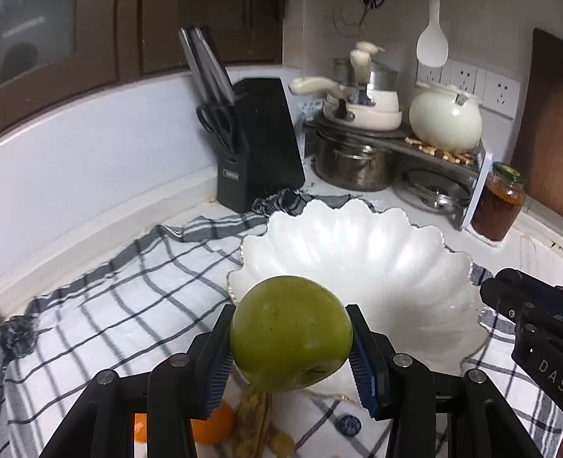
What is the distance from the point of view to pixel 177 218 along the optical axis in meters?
0.46

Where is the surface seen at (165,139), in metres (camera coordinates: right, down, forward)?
(-0.201, -0.157, 0.407)

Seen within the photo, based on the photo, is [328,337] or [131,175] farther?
[131,175]

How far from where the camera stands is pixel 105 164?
0.34 m

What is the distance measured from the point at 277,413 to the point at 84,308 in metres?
0.29

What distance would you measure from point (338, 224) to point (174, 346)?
0.27m

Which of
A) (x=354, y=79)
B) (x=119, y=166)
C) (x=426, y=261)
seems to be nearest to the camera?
(x=426, y=261)

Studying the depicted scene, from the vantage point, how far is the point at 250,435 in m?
0.16

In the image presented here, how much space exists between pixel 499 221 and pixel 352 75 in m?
0.41

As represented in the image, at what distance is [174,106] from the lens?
39.1 centimetres

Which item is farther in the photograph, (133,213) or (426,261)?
(133,213)

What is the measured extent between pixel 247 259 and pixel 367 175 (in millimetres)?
351

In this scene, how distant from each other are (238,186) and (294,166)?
124mm

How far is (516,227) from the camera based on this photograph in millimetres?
448

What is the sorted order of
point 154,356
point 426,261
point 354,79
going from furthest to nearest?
point 354,79 > point 426,261 > point 154,356

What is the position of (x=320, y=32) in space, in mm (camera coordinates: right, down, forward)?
(90, -487, 513)

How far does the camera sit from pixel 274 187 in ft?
1.58

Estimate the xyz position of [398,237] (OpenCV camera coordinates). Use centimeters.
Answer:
(16.5, 1.1, 34.7)

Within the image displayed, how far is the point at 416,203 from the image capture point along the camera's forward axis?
1.709 ft

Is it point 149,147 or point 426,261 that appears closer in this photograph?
point 426,261

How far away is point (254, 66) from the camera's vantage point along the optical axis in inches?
20.01

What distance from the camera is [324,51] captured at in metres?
0.55

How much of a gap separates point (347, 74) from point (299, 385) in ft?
1.75
